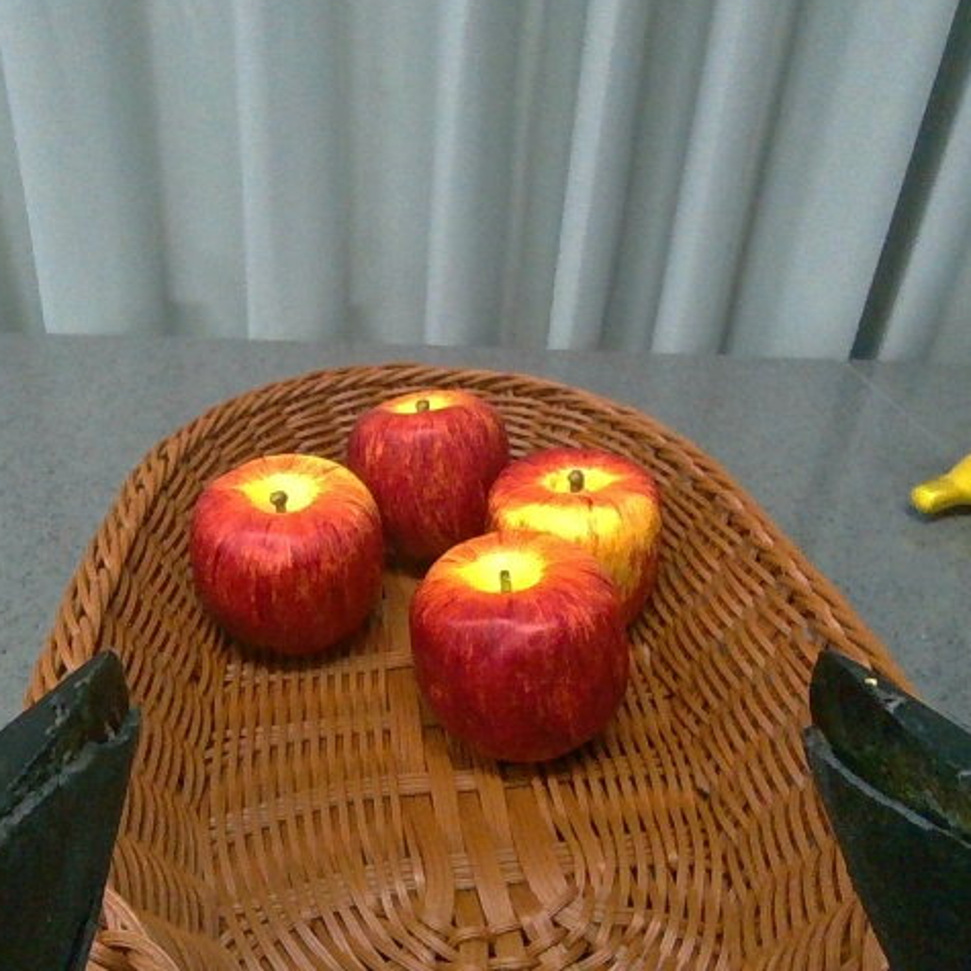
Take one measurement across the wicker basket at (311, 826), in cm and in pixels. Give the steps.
True span ≈ 23.9 cm
Opposite edges: (37, 667), (894, 667)
Span in the image = 894 − 37 = 857 px
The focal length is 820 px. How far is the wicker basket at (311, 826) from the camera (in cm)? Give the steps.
Distance from the camera = focal length × true span ÷ span in the image = 820 × 23.9 ÷ 857 = 22.9 cm
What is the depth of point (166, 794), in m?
0.237
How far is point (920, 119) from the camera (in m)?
0.545
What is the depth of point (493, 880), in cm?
23.4
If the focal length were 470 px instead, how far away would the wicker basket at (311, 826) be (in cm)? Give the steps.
Distance from the camera = focal length × true span ÷ span in the image = 470 × 23.9 ÷ 857 = 13.1 cm
